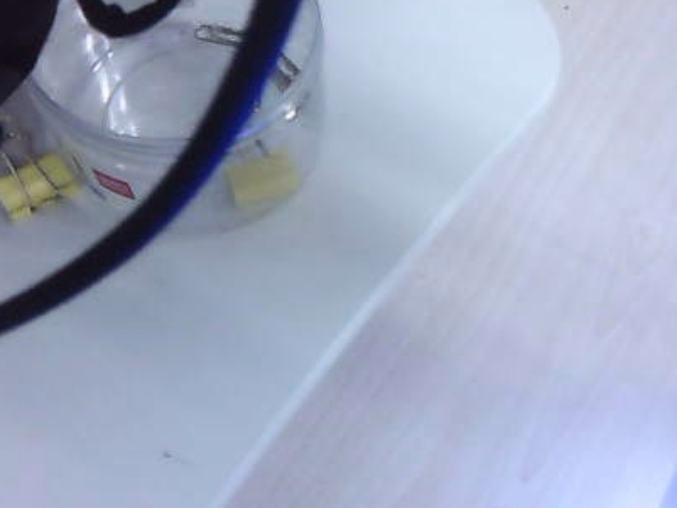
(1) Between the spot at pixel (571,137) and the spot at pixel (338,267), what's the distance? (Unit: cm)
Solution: 17 centimetres
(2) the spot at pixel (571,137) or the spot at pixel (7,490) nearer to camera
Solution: the spot at pixel (7,490)
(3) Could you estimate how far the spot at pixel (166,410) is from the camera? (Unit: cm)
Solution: 27 centimetres
